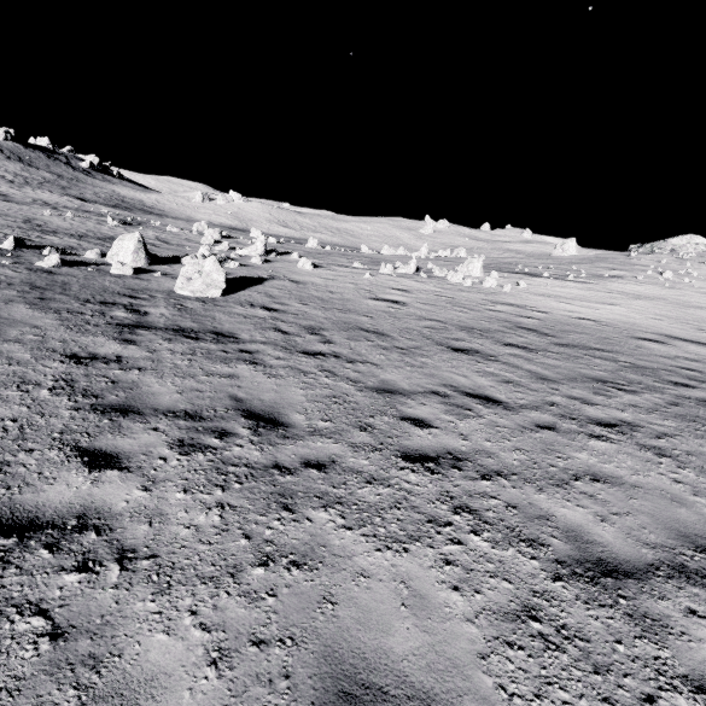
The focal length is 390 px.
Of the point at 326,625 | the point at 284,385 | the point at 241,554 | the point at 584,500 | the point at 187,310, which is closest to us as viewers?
the point at 326,625

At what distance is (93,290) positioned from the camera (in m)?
11.3

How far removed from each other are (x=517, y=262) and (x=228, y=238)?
26.5 meters

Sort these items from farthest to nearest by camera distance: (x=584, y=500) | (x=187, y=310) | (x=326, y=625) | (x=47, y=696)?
1. (x=187, y=310)
2. (x=584, y=500)
3. (x=326, y=625)
4. (x=47, y=696)

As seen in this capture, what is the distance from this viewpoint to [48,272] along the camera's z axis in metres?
12.7

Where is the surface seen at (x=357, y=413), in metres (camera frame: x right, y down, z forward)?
(0.09, 0.95, 6.03)

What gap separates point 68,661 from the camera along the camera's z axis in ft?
7.66

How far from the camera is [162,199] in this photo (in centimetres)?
8092

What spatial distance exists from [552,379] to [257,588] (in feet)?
26.5

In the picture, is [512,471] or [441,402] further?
[441,402]

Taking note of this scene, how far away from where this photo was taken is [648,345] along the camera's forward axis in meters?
13.1

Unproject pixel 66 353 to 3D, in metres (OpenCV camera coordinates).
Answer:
(-4.88, 0.01, 6.76)

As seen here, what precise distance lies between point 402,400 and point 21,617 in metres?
5.25

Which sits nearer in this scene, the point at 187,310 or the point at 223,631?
the point at 223,631

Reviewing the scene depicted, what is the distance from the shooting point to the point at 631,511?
4474 millimetres

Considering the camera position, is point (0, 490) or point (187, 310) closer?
point (0, 490)

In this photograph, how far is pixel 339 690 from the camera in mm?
2355

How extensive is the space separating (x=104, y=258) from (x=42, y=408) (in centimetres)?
1435

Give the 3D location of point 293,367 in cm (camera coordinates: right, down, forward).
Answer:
(-114, 29, 757)

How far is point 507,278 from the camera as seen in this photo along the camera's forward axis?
2490 centimetres

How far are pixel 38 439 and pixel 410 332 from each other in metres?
8.89

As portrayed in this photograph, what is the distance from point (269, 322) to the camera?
34.4 feet

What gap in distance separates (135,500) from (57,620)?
119 cm
